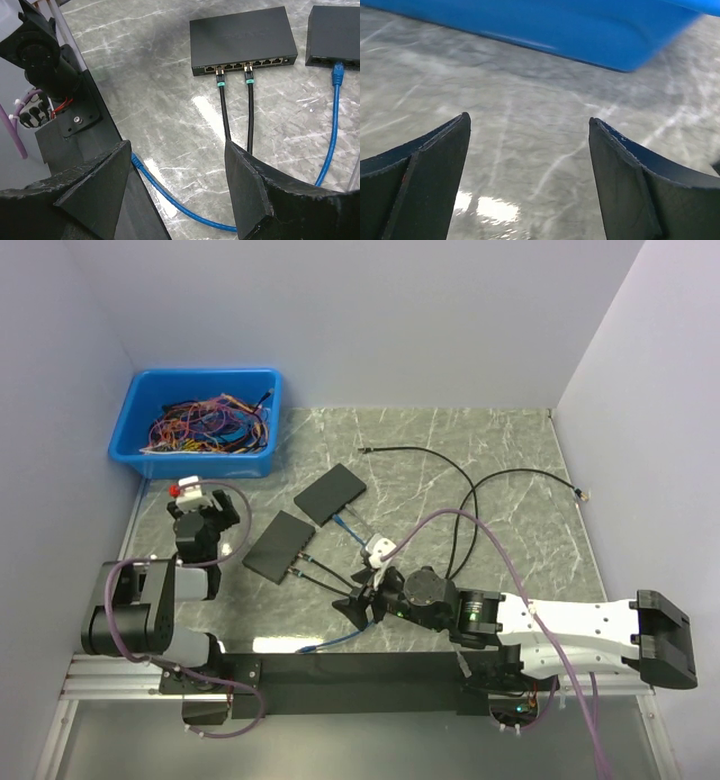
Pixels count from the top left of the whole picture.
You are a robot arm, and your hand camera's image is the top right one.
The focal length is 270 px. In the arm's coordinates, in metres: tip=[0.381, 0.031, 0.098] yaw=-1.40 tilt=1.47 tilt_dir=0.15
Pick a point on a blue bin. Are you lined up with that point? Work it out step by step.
Blue bin: pixel (527, 0)
Going straight down, the gripper lands at: (516, 168)
Offset right in the picture ≈ -0.004 m
Offset up in the picture ≈ 0.111 m
Picture right, in the arm's axes = (cos(yaw), sin(yaw)) = (cos(-1.40), sin(-1.40)) = (0.170, -0.985)
Picture up, in the arm's axes = (-sin(yaw), cos(yaw)) = (0.985, 0.170)
Move = offset right * picture right + offset up * picture up = -0.004 * (0.170, -0.985) + 0.111 * (0.985, 0.170) = (0.109, 0.023) m
New position = tip + move = (0.381, 0.031) + (0.109, 0.023) = (0.490, 0.054) m
Distance to move = sqrt(0.109^2 + 0.023^2) = 0.111 m
Lined up (within 0.02 m)? 0.111 >= 0.02, so no
